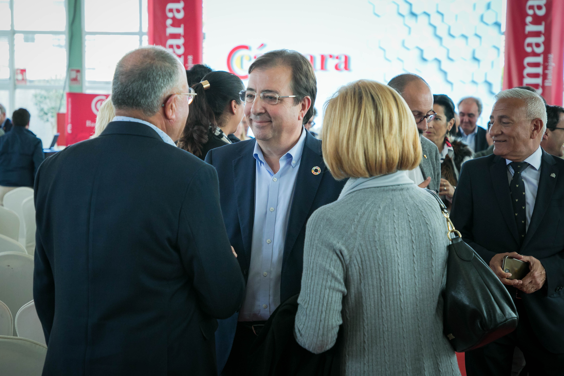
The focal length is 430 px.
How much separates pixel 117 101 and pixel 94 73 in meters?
9.75

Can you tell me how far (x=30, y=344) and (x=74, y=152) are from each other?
0.70 metres

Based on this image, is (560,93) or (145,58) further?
(560,93)

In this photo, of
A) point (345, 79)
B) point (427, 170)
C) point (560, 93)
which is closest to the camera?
point (427, 170)

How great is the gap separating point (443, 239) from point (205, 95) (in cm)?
151

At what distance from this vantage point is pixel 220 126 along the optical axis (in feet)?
7.56

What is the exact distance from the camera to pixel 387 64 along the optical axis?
8.16 metres

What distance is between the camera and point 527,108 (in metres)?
2.00

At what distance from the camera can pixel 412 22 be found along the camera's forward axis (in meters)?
8.08

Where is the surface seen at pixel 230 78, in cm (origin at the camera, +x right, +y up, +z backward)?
(-27, 58, -227)

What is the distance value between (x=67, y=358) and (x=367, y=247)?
866mm

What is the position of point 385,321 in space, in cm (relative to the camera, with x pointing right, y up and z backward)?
(28, -36, -116)

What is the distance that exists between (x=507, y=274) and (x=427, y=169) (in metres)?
0.58

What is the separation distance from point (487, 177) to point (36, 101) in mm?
10637

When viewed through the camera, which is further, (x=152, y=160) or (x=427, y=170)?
(x=427, y=170)

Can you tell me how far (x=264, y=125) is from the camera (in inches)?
64.9

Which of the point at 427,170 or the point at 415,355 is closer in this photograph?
the point at 415,355

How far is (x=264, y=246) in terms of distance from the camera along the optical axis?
160 cm

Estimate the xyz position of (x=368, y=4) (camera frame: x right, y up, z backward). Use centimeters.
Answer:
(163, 348, -812)

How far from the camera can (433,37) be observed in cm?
807

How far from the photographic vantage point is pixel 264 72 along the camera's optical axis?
165 centimetres

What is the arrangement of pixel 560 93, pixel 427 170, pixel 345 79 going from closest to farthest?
pixel 427 170, pixel 560 93, pixel 345 79

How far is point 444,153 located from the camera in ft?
10.3
